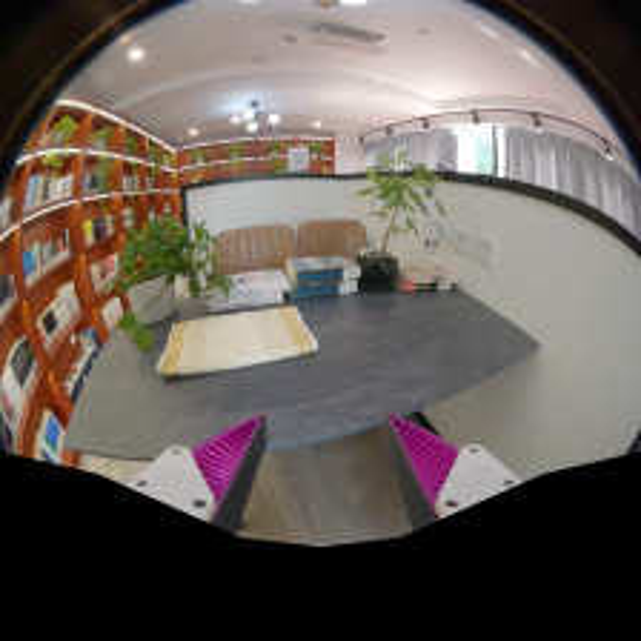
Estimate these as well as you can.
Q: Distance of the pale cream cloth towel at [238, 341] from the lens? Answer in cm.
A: It's about 51.5 cm away.
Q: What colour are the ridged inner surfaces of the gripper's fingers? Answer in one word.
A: Magenta
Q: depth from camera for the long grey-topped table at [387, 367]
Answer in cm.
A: Depth: 47.5 cm.
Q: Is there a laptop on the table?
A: No, there isn't
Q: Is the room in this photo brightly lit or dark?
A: Brightly lit
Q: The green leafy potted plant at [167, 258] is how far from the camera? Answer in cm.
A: Maybe 55.8 cm.
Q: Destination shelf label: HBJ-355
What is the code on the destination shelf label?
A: HBJ-355
